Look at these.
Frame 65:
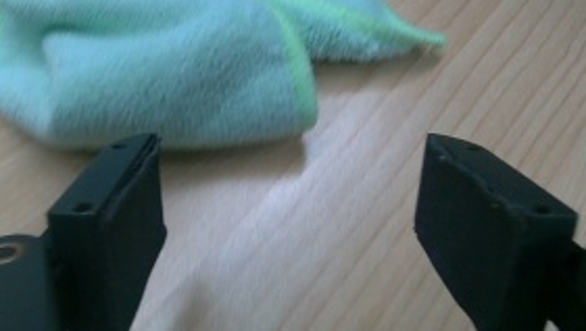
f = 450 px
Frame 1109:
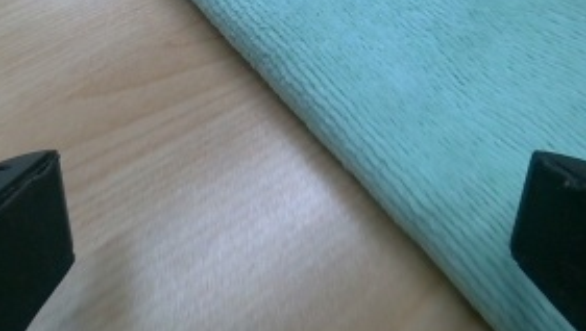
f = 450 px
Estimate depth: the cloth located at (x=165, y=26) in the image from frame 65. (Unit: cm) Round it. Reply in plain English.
Looks like 15 cm.
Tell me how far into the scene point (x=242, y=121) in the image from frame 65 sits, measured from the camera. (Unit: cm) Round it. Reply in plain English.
Maybe 15 cm.
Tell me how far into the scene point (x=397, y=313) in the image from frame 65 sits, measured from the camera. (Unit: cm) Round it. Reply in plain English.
14 cm.
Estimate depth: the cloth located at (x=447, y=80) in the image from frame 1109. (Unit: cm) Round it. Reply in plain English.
I'd say 12 cm.
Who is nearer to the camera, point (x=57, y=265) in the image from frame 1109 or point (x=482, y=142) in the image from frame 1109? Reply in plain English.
Point (x=57, y=265) in the image from frame 1109 is closer.
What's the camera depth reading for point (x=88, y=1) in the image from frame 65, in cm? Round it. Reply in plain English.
Somewhere near 15 cm.
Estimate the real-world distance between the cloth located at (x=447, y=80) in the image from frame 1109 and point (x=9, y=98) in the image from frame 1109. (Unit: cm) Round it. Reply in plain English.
It's about 12 cm.
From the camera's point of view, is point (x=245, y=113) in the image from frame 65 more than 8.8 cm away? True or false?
true
